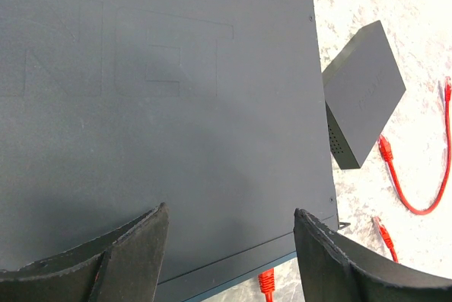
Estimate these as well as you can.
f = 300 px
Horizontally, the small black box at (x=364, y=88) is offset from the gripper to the right.
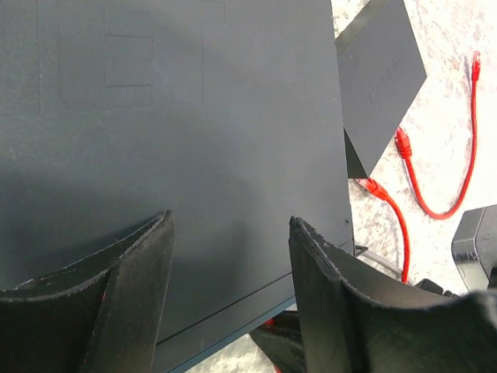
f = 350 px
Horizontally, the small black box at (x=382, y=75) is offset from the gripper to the right.
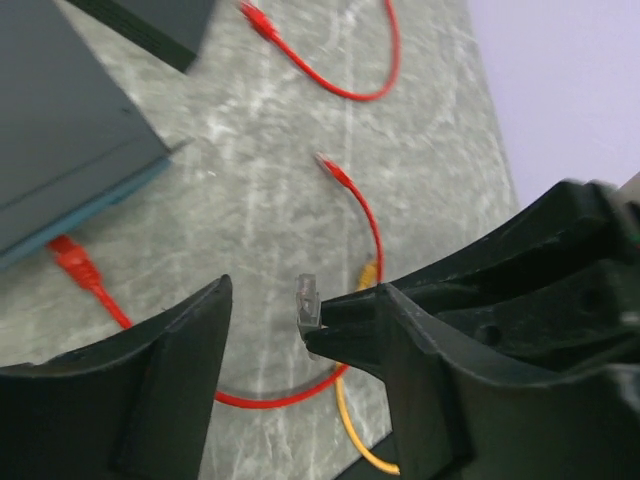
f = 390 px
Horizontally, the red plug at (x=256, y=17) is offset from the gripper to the left.
